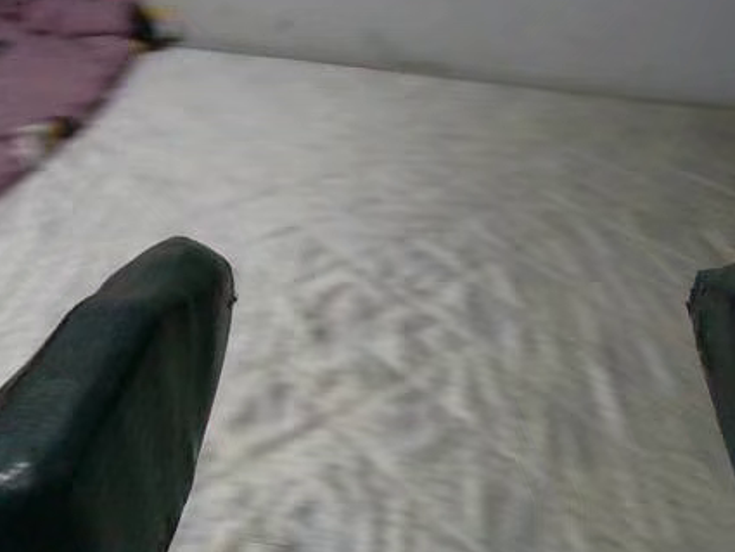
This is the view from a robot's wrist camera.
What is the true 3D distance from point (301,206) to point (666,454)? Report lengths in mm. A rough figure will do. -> Roughly 547 millimetres in a straight line.
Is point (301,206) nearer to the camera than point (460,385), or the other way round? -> Point (460,385) is in front.
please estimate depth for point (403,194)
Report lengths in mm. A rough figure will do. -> 1017 millimetres.
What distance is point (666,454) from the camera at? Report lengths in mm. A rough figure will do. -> Approximately 645 millimetres.
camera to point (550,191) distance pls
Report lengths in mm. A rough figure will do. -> 1068 millimetres from the camera.
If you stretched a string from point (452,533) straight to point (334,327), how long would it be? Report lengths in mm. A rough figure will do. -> The distance is about 267 millimetres.
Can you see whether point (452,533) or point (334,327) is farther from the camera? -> My answer is point (334,327).
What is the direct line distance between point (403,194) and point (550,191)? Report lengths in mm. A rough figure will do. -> Best guess: 235 millimetres.
